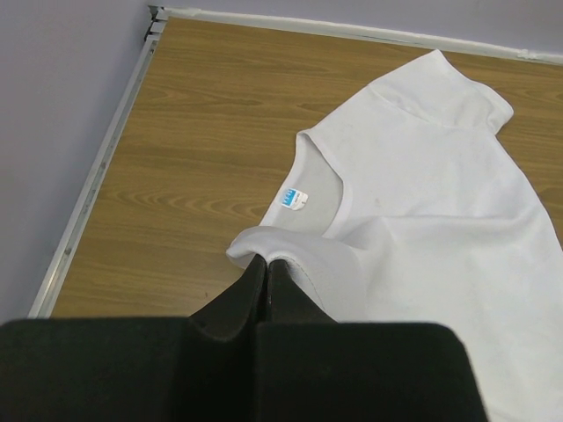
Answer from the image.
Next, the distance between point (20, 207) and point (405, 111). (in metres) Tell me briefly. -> The direct distance between point (20, 207) and point (405, 111) works out to 0.496 metres.
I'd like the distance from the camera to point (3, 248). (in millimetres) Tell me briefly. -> The camera sees point (3, 248) at a depth of 365 millimetres.
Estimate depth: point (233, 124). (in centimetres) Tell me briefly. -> From where the picture was taken, point (233, 124) is about 46.9 centimetres away.
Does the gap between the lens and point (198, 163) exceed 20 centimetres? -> Yep
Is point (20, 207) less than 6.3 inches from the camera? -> Nope
